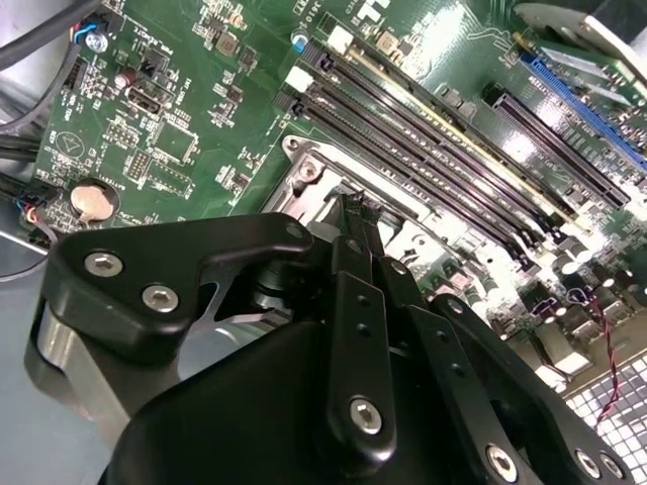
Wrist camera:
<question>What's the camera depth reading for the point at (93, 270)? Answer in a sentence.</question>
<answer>The camera is separated from the point at (93, 270) by 0.071 m.</answer>
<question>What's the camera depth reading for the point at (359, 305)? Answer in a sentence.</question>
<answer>The camera is separated from the point at (359, 305) by 0.092 m.</answer>
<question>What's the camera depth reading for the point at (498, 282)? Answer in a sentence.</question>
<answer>The camera is separated from the point at (498, 282) by 0.229 m.</answer>
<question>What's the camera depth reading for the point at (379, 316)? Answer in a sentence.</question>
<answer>The camera is separated from the point at (379, 316) by 0.092 m.</answer>
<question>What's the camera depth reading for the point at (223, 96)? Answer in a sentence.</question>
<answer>The camera is separated from the point at (223, 96) by 0.171 m.</answer>
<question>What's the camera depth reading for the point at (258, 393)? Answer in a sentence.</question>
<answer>The camera is separated from the point at (258, 393) by 0.069 m.</answer>
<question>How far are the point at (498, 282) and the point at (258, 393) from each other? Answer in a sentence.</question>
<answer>Taking depth into account, the point at (498, 282) and the point at (258, 393) are 0.196 m apart.</answer>
